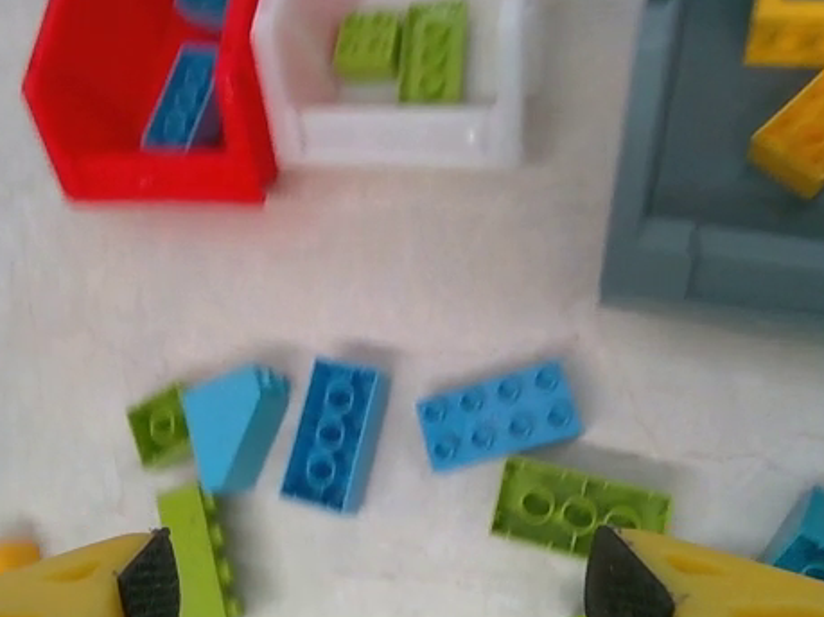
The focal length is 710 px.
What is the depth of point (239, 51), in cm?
31.5
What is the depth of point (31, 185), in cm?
43.6
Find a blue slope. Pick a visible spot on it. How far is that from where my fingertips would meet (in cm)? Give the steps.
Where the fingertips would meet: pixel (379, 567), depth ≈ 9.3 cm
Blue slope: pixel (230, 424), depth ≈ 31.3 cm
Ahead = object depth − fingertip depth = 31.3 − 9.3 = 22.0 cm
Right of the fingertips ≈ -6.3 cm
Down from the fingertips ≈ 1.9 cm
Straight-line distance = √(ahead² + right² + down²) = √(22.0² + (-6.3)² + 1.9²) = 23.0 cm
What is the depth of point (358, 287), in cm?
34.8
